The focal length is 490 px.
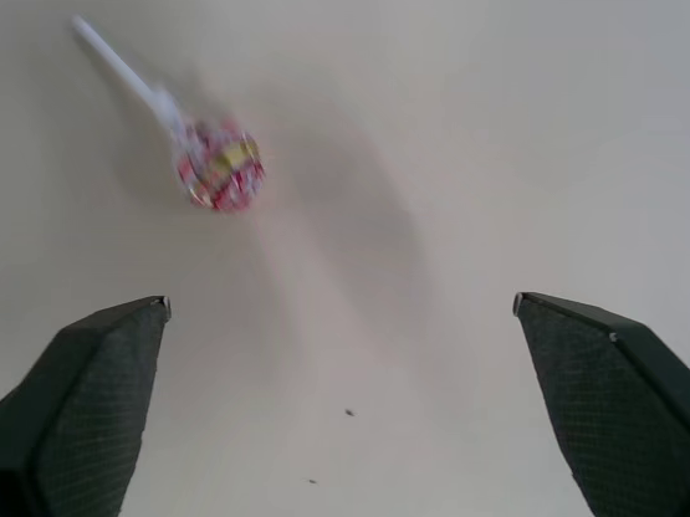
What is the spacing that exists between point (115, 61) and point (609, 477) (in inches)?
5.81

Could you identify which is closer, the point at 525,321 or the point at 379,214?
the point at 525,321

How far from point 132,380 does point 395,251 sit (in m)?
0.08

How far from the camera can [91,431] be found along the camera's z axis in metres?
0.07

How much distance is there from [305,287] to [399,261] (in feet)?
0.09

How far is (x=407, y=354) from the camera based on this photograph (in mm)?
134

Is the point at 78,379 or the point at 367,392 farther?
the point at 367,392

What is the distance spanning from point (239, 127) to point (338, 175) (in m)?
0.03

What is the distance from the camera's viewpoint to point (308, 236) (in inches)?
5.56

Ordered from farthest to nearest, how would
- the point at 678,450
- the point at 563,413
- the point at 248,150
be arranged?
the point at 248,150
the point at 563,413
the point at 678,450

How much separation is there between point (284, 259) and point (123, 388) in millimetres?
69

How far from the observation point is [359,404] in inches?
5.21

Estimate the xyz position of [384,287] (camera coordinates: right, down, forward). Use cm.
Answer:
(1.1, 0.8, 14.0)

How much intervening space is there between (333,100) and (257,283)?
59 mm

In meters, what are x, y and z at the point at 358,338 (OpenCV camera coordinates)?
(0.004, 0.022, 0.137)

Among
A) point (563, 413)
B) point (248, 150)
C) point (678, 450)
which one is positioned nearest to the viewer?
point (678, 450)

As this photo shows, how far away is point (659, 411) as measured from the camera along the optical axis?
0.06 m

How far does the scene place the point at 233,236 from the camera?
138 millimetres

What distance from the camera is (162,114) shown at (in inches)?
5.25

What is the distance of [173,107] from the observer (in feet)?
0.44

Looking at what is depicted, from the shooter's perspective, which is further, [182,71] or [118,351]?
[182,71]

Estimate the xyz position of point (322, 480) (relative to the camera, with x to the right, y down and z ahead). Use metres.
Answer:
(-0.006, 0.058, 0.126)

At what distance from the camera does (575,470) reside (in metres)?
0.08
